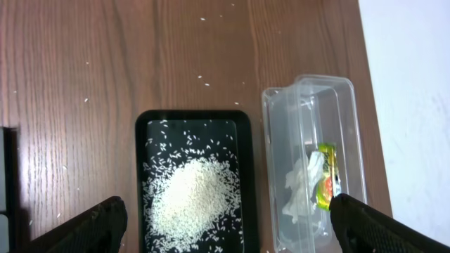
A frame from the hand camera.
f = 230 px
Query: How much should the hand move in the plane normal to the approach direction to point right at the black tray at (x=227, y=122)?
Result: right by 0.1 in; down by 4.2 in
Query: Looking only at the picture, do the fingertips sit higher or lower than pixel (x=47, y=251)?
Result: higher
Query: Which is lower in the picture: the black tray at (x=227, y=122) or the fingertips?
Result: the fingertips
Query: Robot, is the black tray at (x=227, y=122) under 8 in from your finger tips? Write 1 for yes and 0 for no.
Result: 0
